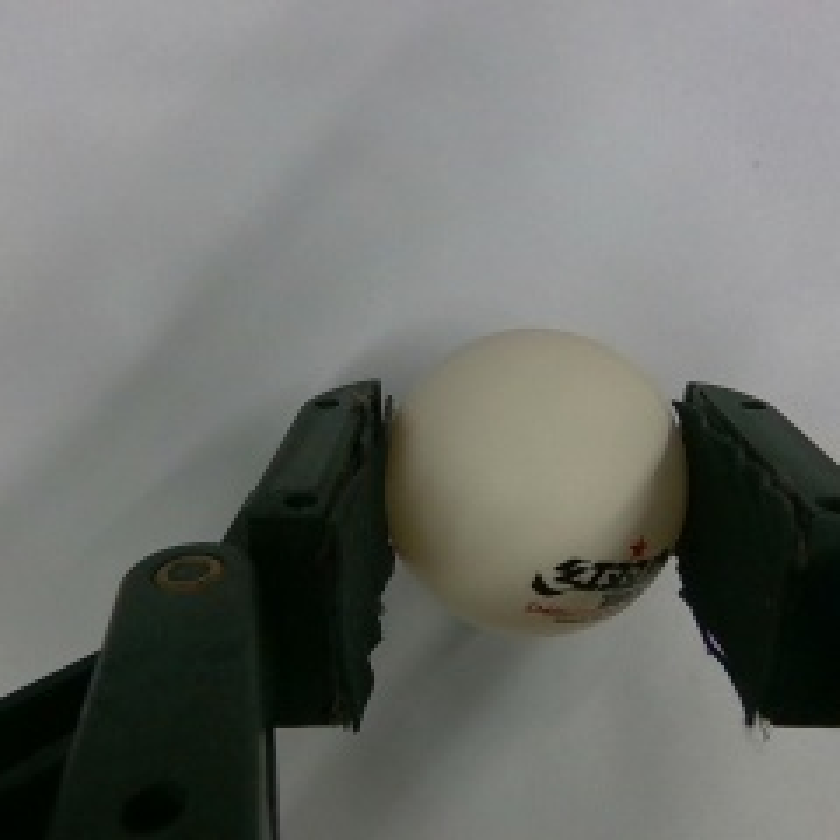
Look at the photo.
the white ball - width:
3cm.
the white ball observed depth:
8cm.
